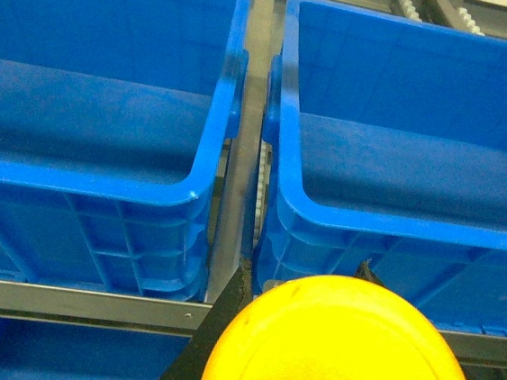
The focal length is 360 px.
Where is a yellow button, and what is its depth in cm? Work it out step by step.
Position in the image: (333, 347)
Endpoints: (218, 340), (444, 340)
Apparent size = 444 - 218 = 226 px
Real size ≈ 4.1 cm
Distance = focal length * real size / apparent size = 360 * 4.1 / 226 = 6.5 cm
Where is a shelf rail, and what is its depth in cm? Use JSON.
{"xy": [92, 304], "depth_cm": 30.8}
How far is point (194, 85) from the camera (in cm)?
49.5
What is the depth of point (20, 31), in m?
0.453
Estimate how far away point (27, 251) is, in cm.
26.4
